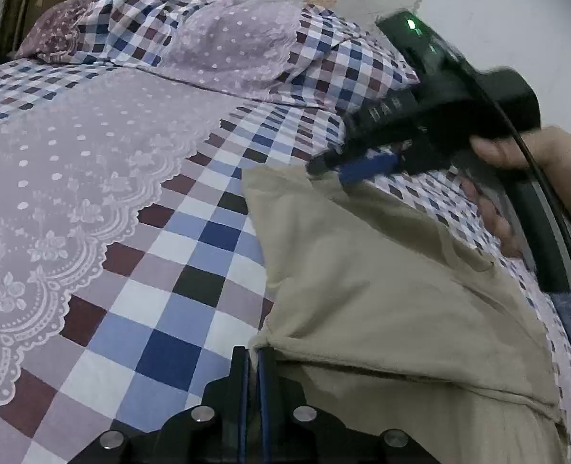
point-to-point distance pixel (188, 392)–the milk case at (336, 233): Not in view
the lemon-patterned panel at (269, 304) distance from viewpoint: Can't see any lemon-patterned panel
bed in view: Yes
